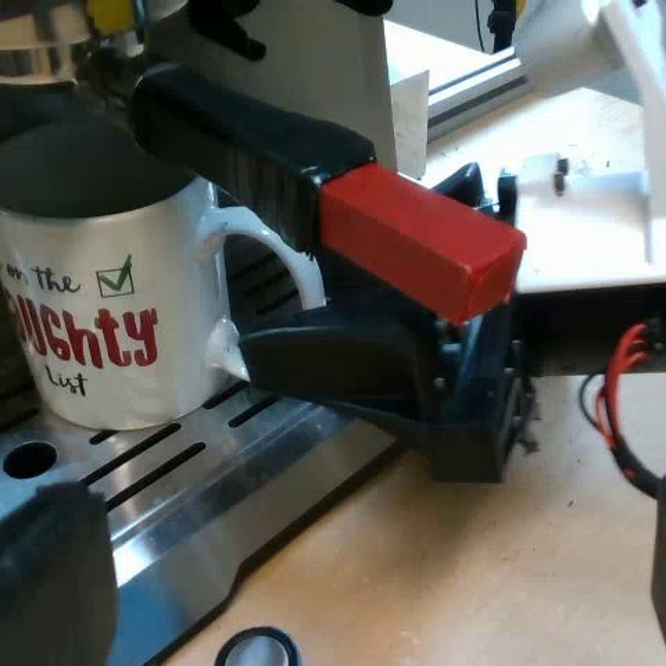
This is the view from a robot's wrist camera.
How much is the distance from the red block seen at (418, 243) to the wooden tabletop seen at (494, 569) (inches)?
That's roughly 8.1 in.
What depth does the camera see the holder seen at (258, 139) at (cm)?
Looks like 20.4 cm.
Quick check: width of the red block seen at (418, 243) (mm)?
24 mm wide.
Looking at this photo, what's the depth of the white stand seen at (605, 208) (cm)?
It's 23.5 cm away.
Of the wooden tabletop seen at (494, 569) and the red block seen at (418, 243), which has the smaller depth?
The red block is closer.
